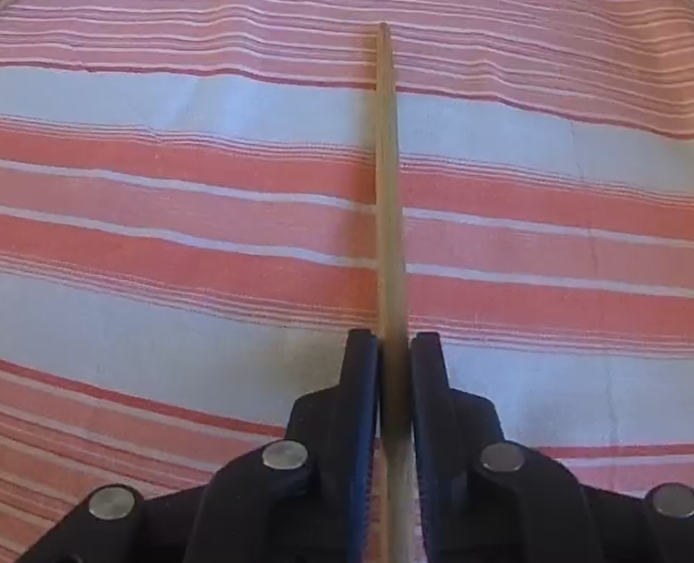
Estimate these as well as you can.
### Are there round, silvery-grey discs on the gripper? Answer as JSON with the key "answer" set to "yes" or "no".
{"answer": "yes"}

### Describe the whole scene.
A dark gripper with two jaws holds a slender, tan stick that looks like wood, pointing away from the camera. Behind it is a striped cloth in red, pink and pale bluish white, with a few slight wrinkles.

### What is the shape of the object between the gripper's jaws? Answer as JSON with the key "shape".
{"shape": "long, thin and straight, narrowing toward the far end"}

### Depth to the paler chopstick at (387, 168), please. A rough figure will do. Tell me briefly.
The camera is 155 mm from the paler chopstick at (387, 168).

